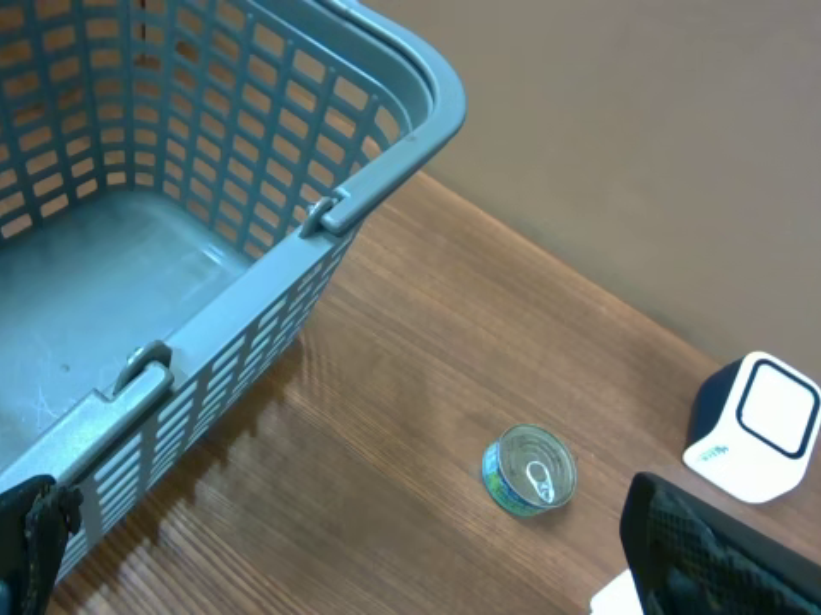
Is the can right of the gripper or left of it? right
Suppose you drive the end effector forward by 6 inches. Would you still come up short of the can? Yes or no? yes
